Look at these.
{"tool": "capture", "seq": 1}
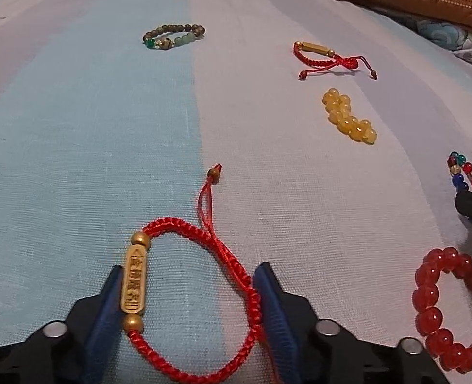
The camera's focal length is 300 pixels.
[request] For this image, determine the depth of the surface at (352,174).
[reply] ~16.7 cm
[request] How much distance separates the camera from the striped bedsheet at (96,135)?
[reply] ~15.4 cm
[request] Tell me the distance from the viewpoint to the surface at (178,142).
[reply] ~15.9 cm
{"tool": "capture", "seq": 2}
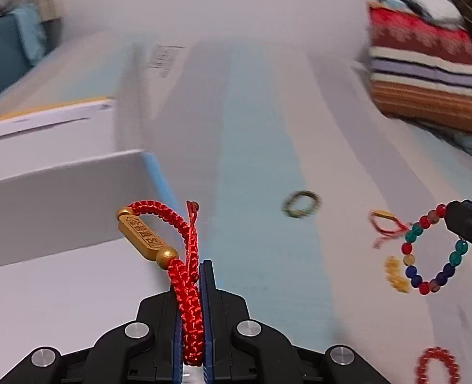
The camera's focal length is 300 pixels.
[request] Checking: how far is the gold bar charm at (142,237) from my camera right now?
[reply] ~11.0 cm
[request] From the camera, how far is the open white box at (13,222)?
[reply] ~24.6 cm
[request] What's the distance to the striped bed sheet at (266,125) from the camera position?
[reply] ~64.2 cm
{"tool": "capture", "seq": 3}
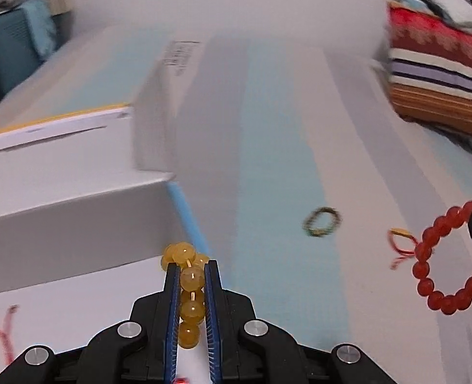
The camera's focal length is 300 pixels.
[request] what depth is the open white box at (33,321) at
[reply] ~25.2 cm
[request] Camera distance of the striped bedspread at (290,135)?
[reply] ~62.1 cm
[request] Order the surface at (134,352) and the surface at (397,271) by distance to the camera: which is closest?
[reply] the surface at (134,352)
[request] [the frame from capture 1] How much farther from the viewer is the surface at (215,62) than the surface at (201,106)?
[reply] ~4.6 cm
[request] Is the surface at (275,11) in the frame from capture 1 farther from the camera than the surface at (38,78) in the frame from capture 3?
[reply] no
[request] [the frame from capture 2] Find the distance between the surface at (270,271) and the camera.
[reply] ~33.8 cm
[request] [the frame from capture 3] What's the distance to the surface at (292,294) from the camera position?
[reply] ~33.6 cm
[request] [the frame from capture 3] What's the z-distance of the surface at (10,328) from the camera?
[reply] ~23.6 cm
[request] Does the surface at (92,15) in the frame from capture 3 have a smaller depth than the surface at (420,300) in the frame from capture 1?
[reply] no
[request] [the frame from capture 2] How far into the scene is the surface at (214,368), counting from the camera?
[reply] ~6.4 cm
